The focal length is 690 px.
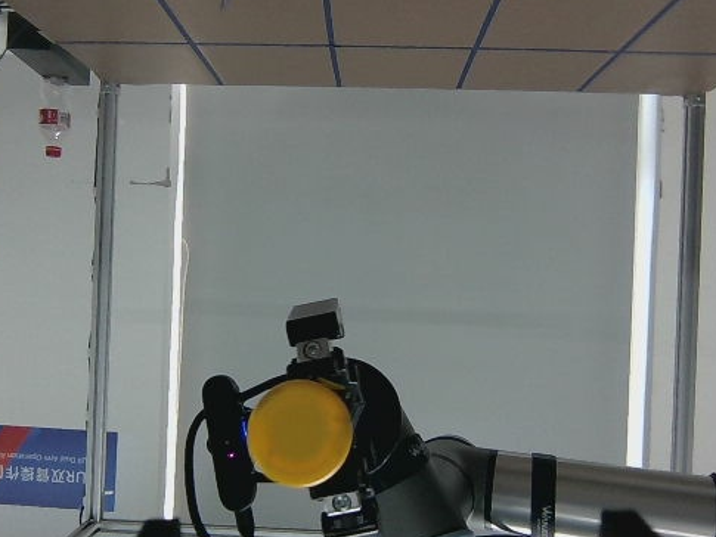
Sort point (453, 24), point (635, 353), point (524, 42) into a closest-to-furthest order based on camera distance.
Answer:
1. point (453, 24)
2. point (524, 42)
3. point (635, 353)

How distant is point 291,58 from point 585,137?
160.4 cm

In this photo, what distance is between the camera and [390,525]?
20.74 inches

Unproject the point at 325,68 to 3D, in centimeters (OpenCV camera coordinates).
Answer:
(-6.1, -37.1, 128.2)

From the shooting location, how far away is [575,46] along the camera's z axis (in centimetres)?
114.6

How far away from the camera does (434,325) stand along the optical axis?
8.293ft

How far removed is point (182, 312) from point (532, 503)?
2.095m

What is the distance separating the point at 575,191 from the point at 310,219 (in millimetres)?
966

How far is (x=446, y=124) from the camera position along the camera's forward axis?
8.302 feet

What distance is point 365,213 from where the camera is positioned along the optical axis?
253.3cm

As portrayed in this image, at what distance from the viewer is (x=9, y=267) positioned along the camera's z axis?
2.529 metres

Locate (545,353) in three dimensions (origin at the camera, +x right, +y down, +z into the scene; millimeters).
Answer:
(682, 310, 2520)

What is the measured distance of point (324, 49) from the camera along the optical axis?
118.4cm

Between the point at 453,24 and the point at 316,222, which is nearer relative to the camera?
the point at 453,24

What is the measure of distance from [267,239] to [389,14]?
1580 mm

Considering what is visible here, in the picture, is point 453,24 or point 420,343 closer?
point 453,24

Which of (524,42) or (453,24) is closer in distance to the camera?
(453,24)

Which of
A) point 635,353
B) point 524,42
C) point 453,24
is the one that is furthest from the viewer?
point 635,353

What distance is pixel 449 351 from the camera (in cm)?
252.6

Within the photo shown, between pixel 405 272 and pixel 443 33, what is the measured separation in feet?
4.849

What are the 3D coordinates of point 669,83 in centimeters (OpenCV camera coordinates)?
(59.4, -35.4, 133.7)

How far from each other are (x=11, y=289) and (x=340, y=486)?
2419 millimetres

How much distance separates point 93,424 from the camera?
1358 millimetres
